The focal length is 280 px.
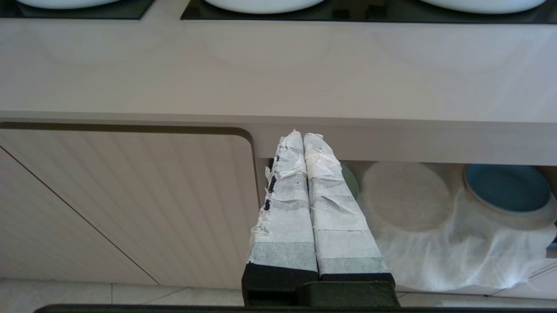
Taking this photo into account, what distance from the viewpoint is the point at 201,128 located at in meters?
0.405

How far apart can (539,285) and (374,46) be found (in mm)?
1040

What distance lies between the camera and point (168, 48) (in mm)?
489

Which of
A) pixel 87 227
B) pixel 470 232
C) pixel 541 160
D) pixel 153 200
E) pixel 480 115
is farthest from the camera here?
pixel 470 232

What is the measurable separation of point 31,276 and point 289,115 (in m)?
1.273

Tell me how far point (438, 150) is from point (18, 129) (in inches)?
24.52

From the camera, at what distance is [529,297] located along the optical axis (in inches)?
41.21

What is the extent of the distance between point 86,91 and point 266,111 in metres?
0.272

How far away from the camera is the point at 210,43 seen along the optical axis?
0.498 metres

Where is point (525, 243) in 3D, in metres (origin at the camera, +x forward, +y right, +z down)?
(0.730, 0.641, 0.218)

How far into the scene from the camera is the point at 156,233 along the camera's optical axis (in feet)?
2.215

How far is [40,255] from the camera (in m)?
0.864

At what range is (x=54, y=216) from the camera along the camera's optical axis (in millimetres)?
633

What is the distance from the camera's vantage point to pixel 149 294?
1.097 metres

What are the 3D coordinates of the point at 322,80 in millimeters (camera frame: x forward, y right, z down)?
(428, 66, -119)

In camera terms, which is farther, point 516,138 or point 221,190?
point 221,190

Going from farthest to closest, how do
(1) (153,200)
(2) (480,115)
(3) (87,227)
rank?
(3) (87,227) > (1) (153,200) > (2) (480,115)

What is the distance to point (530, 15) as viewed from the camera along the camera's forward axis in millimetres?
556

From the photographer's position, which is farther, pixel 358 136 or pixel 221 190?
pixel 221 190

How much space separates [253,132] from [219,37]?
22.3cm

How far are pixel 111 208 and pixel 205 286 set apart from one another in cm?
56.6

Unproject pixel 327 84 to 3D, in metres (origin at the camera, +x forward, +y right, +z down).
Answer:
(0.421, 0.073, -0.112)

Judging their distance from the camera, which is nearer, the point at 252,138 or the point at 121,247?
the point at 252,138
